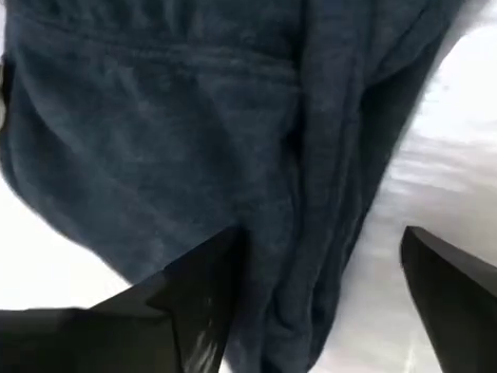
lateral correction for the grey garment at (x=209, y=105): 0.040 meters left.
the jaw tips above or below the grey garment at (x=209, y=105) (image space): Below.
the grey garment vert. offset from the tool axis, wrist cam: 0.040 meters up.
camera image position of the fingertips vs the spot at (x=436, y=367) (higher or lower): Higher.
